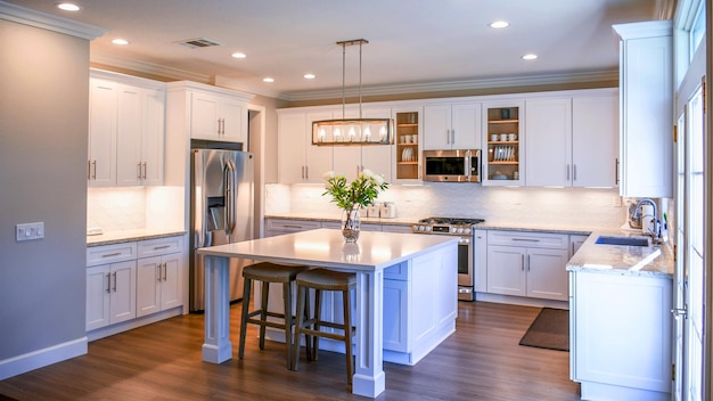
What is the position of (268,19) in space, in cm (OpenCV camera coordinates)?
(-67, -137, 431)

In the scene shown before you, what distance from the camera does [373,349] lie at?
362 centimetres

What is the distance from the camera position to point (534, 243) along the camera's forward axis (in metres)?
6.07

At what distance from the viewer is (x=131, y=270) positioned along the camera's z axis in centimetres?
515

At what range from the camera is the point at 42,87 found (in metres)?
4.10

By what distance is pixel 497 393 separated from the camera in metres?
3.67

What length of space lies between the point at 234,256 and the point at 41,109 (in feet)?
5.74

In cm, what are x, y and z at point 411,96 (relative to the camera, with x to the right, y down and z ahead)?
(71, -133, 725)

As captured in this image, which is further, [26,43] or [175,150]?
[175,150]

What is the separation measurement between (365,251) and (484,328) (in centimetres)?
178

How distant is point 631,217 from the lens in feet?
18.5

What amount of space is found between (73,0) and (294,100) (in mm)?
4372

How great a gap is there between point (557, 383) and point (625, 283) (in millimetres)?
928

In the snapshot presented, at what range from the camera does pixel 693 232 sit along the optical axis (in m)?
2.29

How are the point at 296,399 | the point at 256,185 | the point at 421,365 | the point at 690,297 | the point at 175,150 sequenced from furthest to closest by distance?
the point at 256,185 → the point at 175,150 → the point at 421,365 → the point at 296,399 → the point at 690,297

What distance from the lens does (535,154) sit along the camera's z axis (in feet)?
20.8

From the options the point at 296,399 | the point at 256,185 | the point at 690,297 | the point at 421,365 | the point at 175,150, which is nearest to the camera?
the point at 690,297

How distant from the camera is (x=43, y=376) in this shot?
395 centimetres

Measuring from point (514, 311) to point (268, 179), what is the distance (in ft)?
12.0

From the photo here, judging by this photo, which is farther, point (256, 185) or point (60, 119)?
point (256, 185)

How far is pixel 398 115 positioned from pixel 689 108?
4.79 metres

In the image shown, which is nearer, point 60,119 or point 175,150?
point 60,119

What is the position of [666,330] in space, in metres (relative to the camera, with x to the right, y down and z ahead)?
(1.78, 0.75, 3.25)
